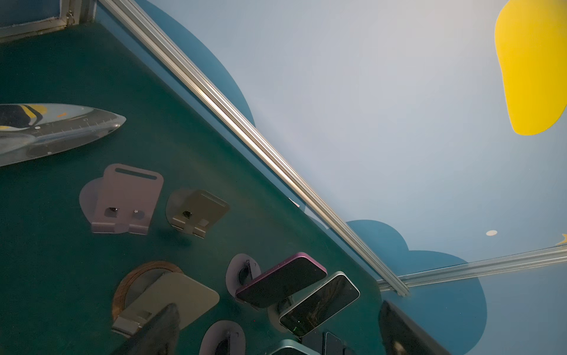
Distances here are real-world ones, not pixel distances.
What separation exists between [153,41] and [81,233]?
0.313 m

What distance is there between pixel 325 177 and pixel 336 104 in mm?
186

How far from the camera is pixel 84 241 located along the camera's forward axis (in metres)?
0.248

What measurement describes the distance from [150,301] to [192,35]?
416 millimetres

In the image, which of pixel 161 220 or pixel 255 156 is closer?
pixel 161 220

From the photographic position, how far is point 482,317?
622 millimetres

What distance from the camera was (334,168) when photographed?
0.517 meters

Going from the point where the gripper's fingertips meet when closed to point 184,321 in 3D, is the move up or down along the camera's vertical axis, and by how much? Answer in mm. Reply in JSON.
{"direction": "down", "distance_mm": 84}

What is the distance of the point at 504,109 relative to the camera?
36.1cm

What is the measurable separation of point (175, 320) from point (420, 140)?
1.687 feet

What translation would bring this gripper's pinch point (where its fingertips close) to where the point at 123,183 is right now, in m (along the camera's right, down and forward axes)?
(-0.179, -0.066, 0.135)

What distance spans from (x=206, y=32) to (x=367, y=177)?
18.11 inches

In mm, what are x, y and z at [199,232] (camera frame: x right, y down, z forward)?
(-134, 55, 331)

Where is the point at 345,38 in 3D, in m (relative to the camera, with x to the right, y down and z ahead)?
(0.110, -0.248, 0.332)

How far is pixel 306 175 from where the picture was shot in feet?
1.802

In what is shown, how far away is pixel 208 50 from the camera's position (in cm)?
38.3

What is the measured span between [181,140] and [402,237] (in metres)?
0.697

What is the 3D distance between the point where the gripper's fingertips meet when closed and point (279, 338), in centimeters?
36.8

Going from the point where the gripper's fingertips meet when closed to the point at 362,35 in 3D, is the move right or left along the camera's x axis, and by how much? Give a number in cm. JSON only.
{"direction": "right", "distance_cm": 13.6}

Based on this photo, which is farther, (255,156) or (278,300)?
(255,156)

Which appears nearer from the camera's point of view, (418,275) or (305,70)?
(305,70)

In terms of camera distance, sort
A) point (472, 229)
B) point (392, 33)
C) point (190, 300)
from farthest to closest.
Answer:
point (472, 229)
point (392, 33)
point (190, 300)

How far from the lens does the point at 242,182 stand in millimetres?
484

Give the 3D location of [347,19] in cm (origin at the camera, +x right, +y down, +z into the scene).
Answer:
(10.7, -26.3, 31.5)

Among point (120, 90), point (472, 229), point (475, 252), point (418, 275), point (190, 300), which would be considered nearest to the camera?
point (190, 300)

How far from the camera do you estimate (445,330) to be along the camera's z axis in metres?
0.666

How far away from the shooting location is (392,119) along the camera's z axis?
407 millimetres
